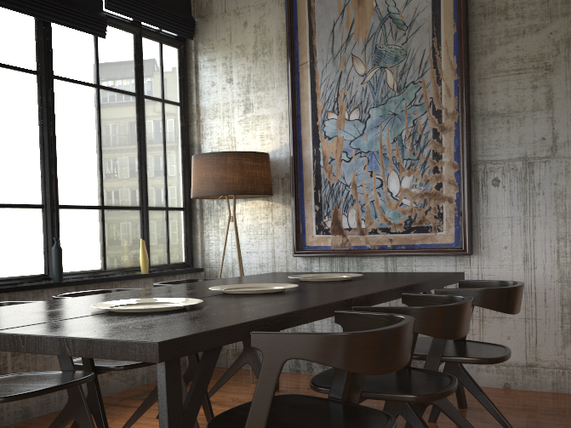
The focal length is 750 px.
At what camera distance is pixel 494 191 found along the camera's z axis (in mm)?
6248

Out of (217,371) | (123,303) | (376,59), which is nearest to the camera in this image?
(123,303)

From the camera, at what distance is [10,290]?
17.5ft

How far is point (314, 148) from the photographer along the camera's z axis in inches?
274

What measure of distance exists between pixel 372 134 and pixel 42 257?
2.98 meters

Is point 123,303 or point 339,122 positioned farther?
point 339,122

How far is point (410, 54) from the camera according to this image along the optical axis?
6.54m

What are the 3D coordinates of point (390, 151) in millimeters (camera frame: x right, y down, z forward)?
(905, -534, 6612)

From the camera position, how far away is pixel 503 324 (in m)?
6.20

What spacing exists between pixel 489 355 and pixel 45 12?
411cm

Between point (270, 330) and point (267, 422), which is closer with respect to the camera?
point (267, 422)

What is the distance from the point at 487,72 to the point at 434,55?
0.46m

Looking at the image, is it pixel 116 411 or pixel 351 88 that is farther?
pixel 351 88

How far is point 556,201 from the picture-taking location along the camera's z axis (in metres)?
6.03

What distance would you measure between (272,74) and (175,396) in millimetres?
5029

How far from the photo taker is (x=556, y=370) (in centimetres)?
601

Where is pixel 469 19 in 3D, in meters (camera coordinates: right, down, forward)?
(1.51, -1.60, 6.37)

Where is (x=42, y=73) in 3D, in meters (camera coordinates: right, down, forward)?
(-1.90, -1.09, 5.90)

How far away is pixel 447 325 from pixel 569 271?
2947 millimetres

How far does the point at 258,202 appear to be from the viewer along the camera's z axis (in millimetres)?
7303

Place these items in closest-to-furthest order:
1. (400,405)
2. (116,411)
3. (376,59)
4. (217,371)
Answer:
1. (400,405)
2. (116,411)
3. (376,59)
4. (217,371)

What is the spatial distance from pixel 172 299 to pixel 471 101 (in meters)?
3.60

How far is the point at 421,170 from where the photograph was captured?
6.48 m
